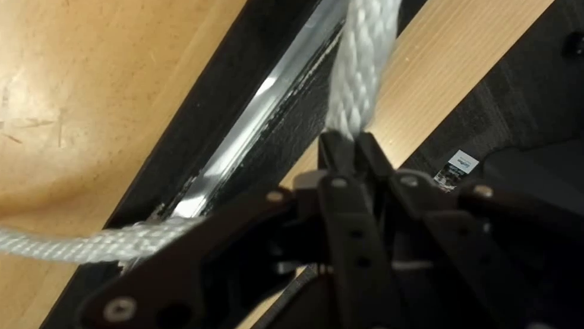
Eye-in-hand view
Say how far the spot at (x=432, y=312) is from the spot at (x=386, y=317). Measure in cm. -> 1.4 cm
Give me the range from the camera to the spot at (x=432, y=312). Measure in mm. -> 82 mm
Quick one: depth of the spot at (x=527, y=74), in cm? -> 123.4 cm
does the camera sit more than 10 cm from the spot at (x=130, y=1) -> Yes
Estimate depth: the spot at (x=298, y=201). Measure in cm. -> 12.3 cm
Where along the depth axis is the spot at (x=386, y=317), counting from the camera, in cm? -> 7.2 cm
